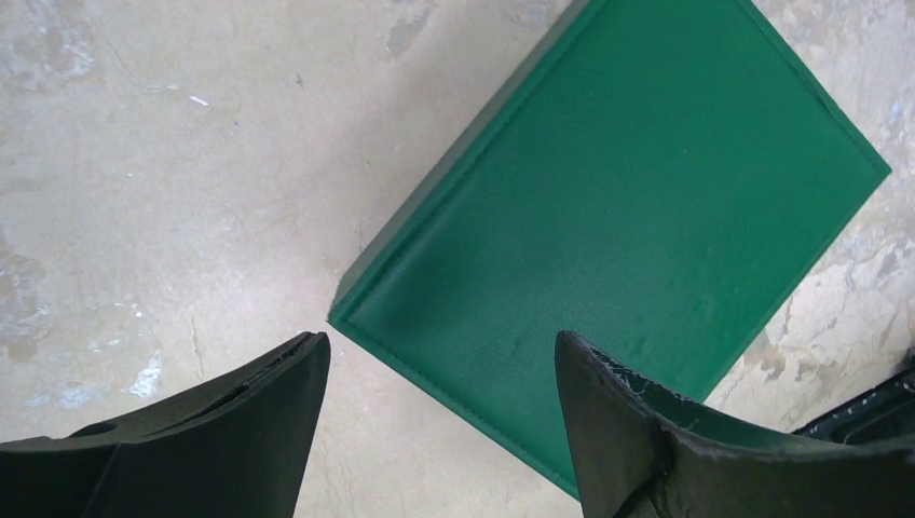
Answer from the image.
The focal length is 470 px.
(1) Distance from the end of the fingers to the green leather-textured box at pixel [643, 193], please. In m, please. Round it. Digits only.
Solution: 0.12
